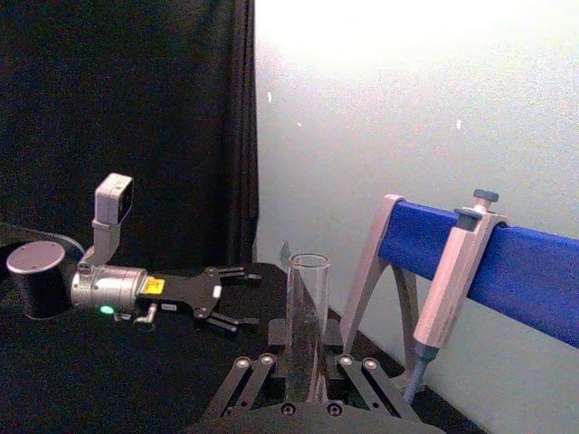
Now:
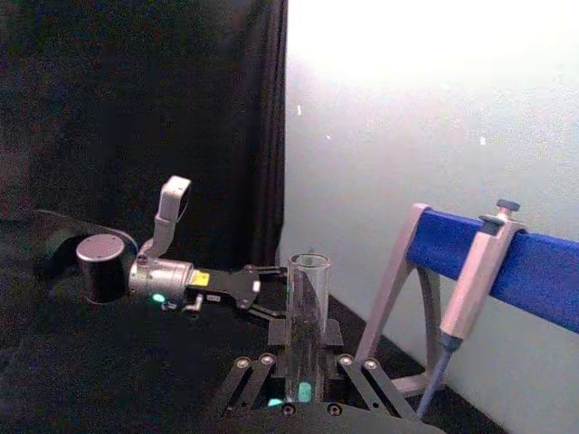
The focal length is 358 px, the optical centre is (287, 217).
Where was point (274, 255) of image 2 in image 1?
[250, 254]
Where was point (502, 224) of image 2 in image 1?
[480, 218]
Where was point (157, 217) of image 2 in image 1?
[95, 221]
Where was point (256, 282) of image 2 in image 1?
[217, 287]
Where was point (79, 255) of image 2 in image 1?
[9, 267]
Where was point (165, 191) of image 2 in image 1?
[99, 191]
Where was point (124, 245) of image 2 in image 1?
[64, 253]
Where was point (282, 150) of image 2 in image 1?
[254, 142]
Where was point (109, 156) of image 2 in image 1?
[64, 153]
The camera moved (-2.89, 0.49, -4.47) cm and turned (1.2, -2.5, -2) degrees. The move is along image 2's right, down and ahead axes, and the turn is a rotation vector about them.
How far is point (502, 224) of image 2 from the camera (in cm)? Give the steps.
In image 1: (480, 218)
Lens distortion: small
Without the rotation = (480, 218) rotated by (-1.2, 2.5, 2) degrees = (500, 233)
Parallax in y = 233 − 224 = 9 px, too small to triangulate
Depth by eye ≈ 32.0 cm
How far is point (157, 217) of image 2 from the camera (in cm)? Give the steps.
In image 1: (95, 221)
Lens distortion: small
Without the rotation = (95, 221) rotated by (-1.2, 2.5, 2) degrees = (114, 222)
Parallax in x = 114 − 157 = -43 px
Pixels from centre = 114 − 287 = -173 px
Depth = (focal length × move right − pixels from centre × move ahead) ÷ parallax = (358 × (-2.89) − (-173) × (-4.47)) ÷ (-43) = (-1034.62 − 773.31) ÷ (-43) = -1807.93 ÷ (-43) = 42.0 cm
